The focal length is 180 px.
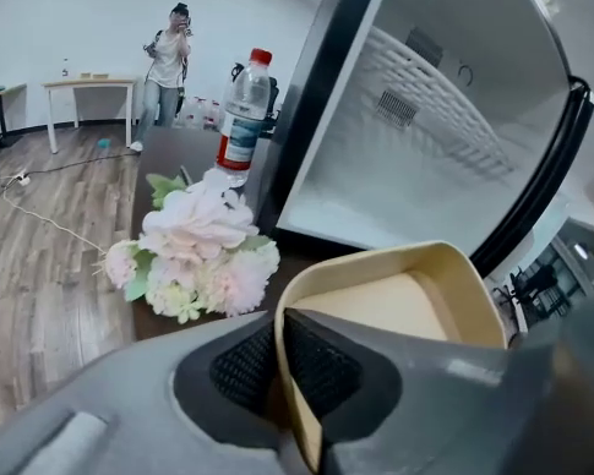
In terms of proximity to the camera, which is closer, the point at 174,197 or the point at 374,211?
the point at 174,197

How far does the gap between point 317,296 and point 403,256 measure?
0.252ft

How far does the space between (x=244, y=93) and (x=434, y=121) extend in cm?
39.6

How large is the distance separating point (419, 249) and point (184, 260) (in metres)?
0.185

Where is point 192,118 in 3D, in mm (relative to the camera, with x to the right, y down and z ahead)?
(-1646, -1885, 2320)

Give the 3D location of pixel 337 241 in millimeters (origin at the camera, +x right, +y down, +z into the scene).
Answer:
(51, 6, 231)

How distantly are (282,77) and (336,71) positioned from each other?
151.09 inches

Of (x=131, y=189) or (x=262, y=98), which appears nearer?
(x=262, y=98)

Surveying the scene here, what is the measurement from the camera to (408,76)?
0.167 metres

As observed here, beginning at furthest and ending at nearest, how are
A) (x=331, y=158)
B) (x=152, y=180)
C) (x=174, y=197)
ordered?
(x=331, y=158) → (x=152, y=180) → (x=174, y=197)

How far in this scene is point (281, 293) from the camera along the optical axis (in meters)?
0.203

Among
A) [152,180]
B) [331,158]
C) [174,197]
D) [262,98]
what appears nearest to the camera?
[174,197]

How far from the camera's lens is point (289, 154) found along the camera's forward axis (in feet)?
0.500

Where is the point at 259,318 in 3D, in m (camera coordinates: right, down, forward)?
(-0.021, 0.047, 0.101)

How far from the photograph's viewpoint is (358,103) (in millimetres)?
291

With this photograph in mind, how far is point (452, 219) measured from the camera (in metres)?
0.335

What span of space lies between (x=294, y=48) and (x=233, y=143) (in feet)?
12.668

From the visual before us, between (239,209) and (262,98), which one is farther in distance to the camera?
(262,98)

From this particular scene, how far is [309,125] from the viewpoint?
13.6cm

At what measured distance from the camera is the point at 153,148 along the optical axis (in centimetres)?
31.3

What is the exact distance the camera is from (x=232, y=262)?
144 mm

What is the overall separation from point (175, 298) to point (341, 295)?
128mm

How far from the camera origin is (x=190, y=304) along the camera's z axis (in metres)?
0.129
